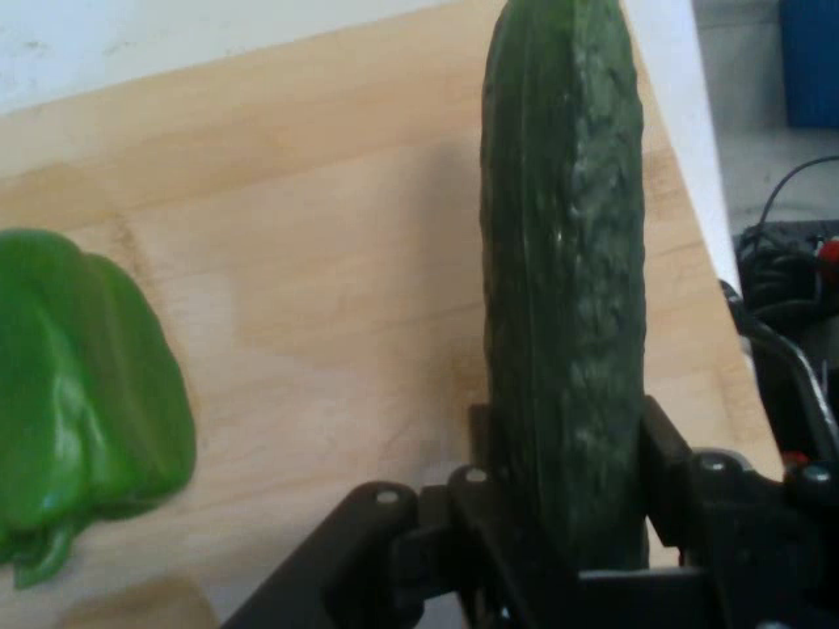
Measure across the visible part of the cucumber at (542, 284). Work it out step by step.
Physical size ≈ 3.1 cm
Edges: (484, 285), (643, 283)
Size in the image = sqrt((643 - 484)^2 + (285 - 283)^2) = 159 px
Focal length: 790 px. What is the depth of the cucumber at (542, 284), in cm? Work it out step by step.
Depth = focal length * physical size / size in the image = 790 * 3.1 / 159 = 15.4 cm
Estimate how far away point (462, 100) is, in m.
0.261
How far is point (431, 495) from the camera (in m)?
0.142
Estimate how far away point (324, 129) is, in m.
0.259
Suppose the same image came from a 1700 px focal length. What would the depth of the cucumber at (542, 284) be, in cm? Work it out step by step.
Depth = focal length * physical size / size in the image = 1700 * 3.1 / 159 = 33.1 cm
